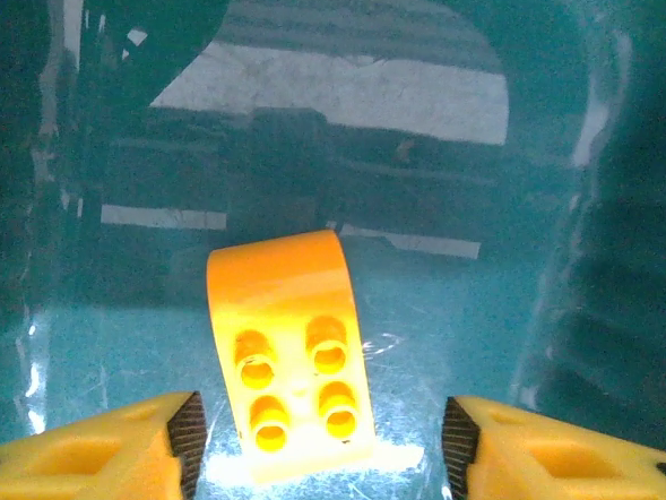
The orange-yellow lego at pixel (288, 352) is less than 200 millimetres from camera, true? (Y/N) Y.
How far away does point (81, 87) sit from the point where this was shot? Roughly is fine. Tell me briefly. From the viewpoint of this photo, point (81, 87) is 97 millimetres away.
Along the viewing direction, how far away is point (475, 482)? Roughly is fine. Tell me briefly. Along the camera's viewing axis, point (475, 482) is 77 millimetres out.
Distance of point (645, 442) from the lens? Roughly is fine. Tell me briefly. The distance between the lens and point (645, 442) is 97 millimetres.
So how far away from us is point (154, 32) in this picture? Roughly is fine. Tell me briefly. Point (154, 32) lies at roughly 98 millimetres from the camera.
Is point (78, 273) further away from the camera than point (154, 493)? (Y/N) Y.
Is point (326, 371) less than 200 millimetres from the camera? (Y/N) Y.
